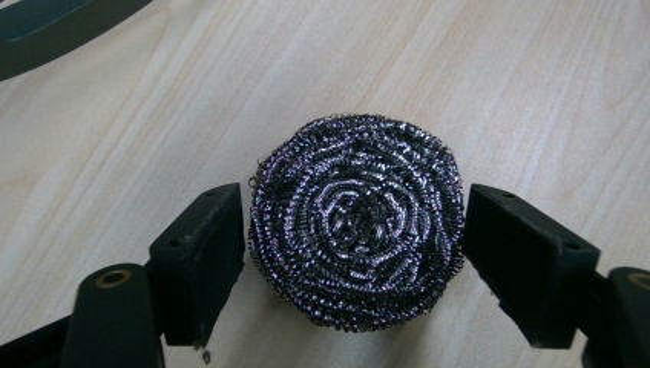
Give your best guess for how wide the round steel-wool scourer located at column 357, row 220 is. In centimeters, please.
5.3 cm
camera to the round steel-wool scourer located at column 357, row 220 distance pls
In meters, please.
0.080 m
